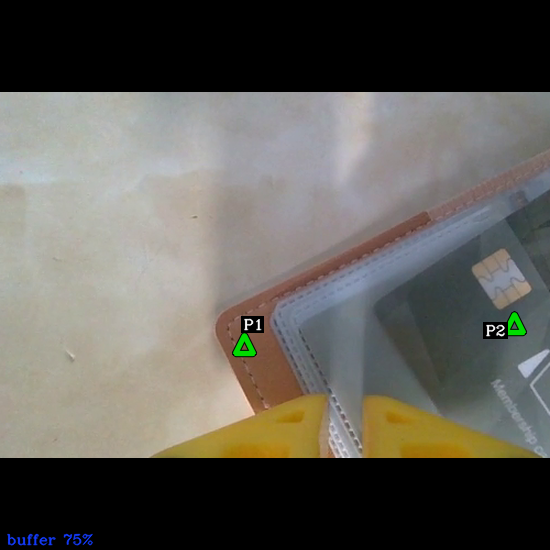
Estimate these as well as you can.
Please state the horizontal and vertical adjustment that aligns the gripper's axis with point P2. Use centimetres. 3.8 cm to the right, then 1.6 cm up.
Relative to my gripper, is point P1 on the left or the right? Left.
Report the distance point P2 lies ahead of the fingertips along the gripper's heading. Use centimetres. 1.3 cm.
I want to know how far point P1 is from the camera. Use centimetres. 9.6 cm.
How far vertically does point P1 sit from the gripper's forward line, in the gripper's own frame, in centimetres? 1.3 cm up.
